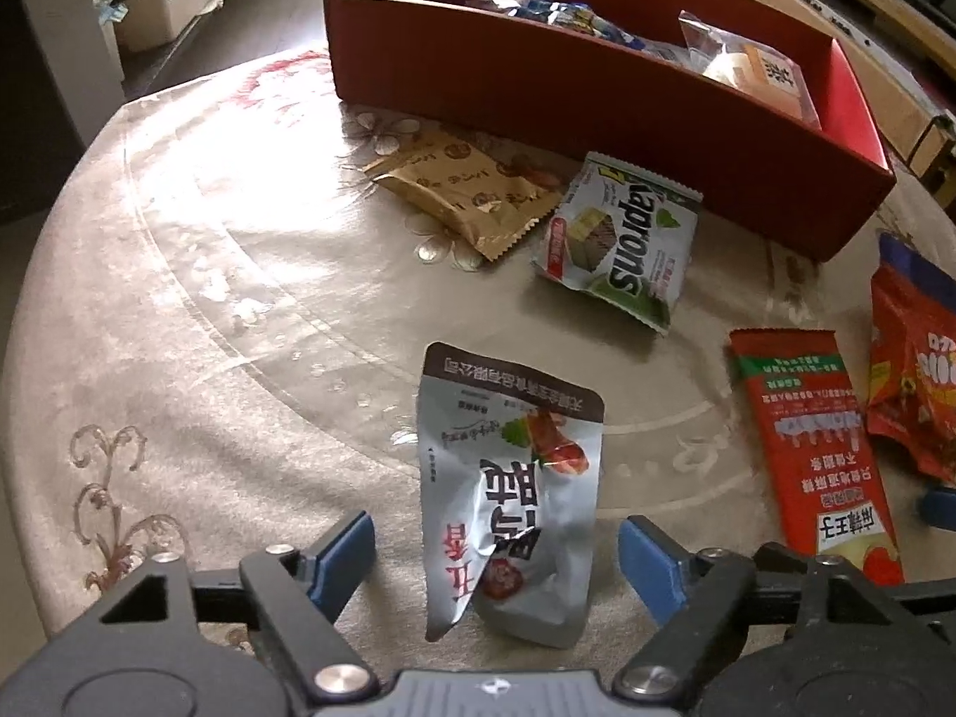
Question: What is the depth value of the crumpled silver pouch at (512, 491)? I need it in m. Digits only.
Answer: 0.151

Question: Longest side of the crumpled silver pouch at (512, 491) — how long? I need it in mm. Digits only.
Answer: 81

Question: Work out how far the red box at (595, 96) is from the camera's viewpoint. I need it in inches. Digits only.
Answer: 7.9

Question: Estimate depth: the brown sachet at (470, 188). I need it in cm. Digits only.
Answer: 20.8

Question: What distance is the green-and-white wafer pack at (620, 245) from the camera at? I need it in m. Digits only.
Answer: 0.194

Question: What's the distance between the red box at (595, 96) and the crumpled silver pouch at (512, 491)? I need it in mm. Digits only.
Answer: 173

